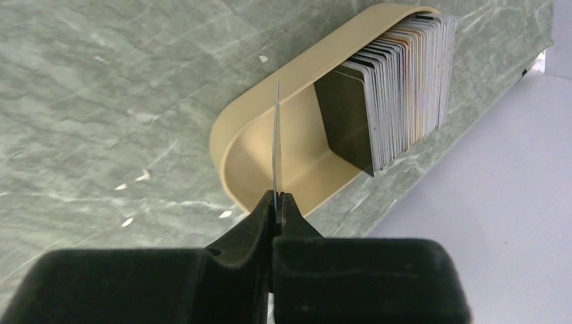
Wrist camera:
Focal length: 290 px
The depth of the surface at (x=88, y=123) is 16.9 centimetres.
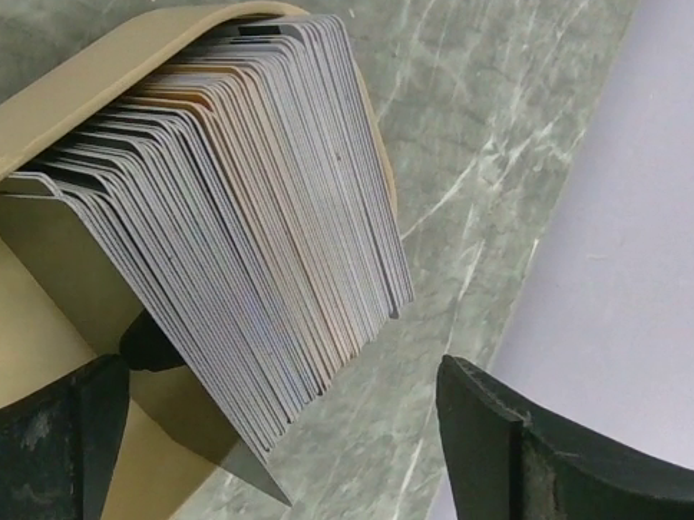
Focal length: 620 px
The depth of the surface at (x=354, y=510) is 30.7 centimetres.
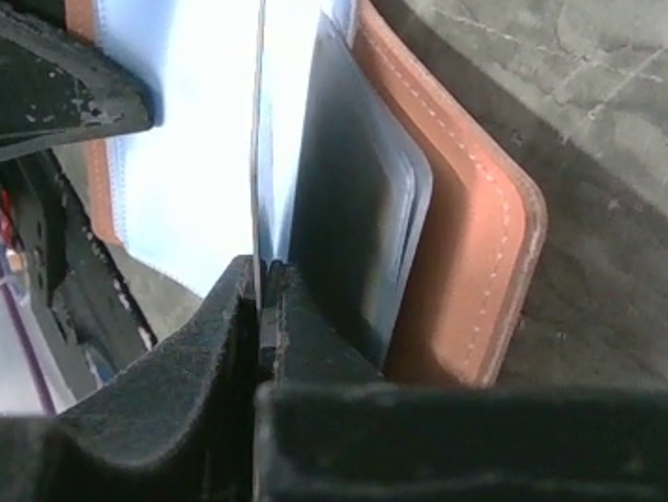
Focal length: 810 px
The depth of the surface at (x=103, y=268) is 35.0 centimetres.
